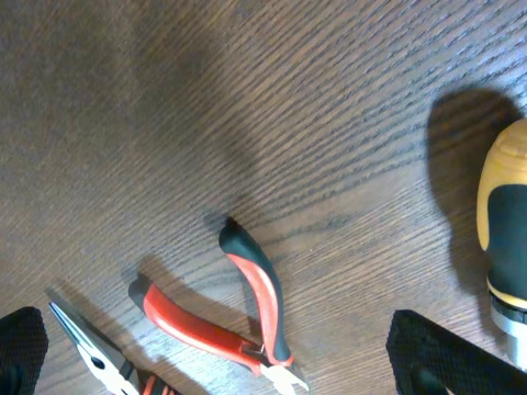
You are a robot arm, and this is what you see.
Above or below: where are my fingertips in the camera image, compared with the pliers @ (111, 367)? Above.
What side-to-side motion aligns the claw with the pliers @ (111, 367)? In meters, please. 0.062 meters left.
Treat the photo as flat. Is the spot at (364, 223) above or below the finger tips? Above.
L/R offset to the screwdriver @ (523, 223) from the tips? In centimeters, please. 9.6 centimeters right.
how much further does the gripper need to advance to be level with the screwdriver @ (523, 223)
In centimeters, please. Approx. 2.5 centimeters.
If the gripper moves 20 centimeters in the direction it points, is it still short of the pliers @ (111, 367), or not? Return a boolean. False
